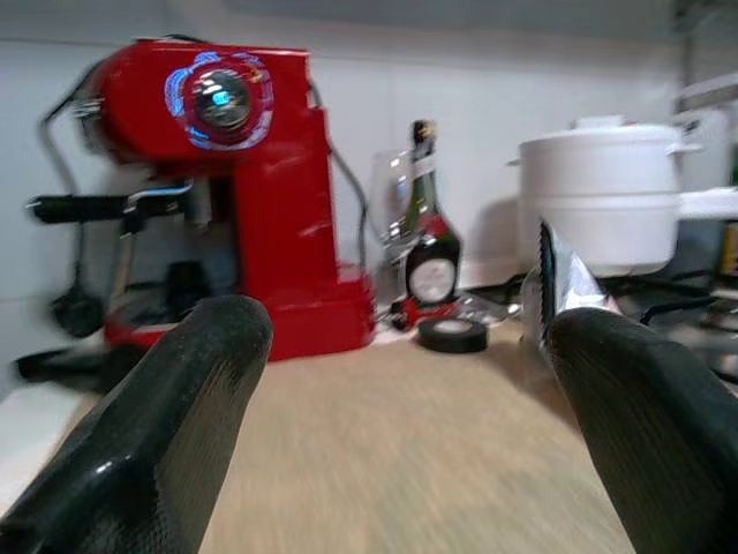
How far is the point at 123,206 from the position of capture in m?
0.415

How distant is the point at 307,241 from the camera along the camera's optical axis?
0.441 metres

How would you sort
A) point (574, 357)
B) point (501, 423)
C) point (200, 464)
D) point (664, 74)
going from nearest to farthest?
point (200, 464)
point (574, 357)
point (501, 423)
point (664, 74)

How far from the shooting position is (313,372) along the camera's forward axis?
1.357 feet

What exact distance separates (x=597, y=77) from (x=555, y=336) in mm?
871

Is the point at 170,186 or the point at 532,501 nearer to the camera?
the point at 532,501

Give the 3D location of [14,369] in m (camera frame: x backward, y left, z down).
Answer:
(-0.410, 0.316, 0.081)

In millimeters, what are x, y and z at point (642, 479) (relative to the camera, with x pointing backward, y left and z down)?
(-71, -42, 31)

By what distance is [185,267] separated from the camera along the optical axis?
540 millimetres

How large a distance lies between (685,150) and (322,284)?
0.436 meters

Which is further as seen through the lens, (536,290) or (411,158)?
(411,158)

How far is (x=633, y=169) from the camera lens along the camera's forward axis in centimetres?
51.6

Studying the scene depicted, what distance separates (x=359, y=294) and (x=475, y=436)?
208 millimetres

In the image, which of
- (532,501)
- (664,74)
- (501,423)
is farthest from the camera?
(664,74)

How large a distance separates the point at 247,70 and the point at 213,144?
69 mm

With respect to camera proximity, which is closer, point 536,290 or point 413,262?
point 536,290

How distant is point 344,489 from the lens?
249 mm

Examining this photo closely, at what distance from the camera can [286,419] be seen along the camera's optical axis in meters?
0.328

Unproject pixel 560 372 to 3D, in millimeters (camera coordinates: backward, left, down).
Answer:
(-98, -40, 20)

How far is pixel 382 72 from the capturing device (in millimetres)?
630

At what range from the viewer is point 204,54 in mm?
380

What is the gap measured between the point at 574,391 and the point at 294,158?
1.236 ft

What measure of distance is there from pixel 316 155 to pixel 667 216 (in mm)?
411
